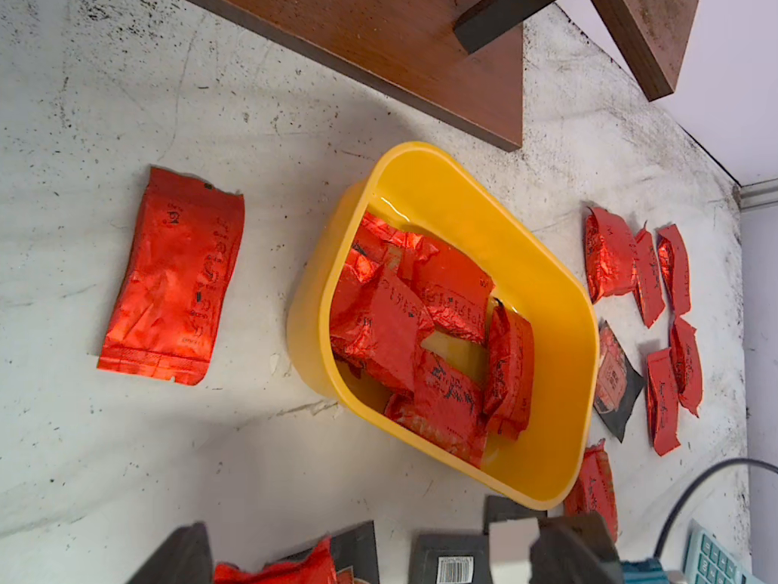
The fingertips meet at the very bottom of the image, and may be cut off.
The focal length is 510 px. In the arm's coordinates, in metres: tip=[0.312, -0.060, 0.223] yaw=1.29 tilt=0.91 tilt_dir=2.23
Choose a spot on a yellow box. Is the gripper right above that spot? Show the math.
Yellow box: pixel (417, 188)
Where the gripper would land: (130, 454)
Error right in the picture ≈ 0.158 m
Error up in the picture ≈ 0.155 m
Picture right, in the arm's axes = (cos(yaw), sin(yaw)) = (cos(1.29), sin(1.29)) = (0.277, 0.961)
Picture up, in the arm's axes = (-sin(yaw), cos(yaw)) = (-0.961, 0.277)
Move = error right · picture right + error up · picture up = 0.158 · (0.277, 0.961) + 0.155 · (-0.961, 0.277) = (-0.105, 0.195) m
New position = tip + move = (0.312, -0.060) + (-0.105, 0.195) = (0.207, 0.135) m
Distance to move = √((-0.105)² + 0.195²) = 0.221 m
Lined up (within 0.02 m)? 0.221 ≥ 0.02, so no
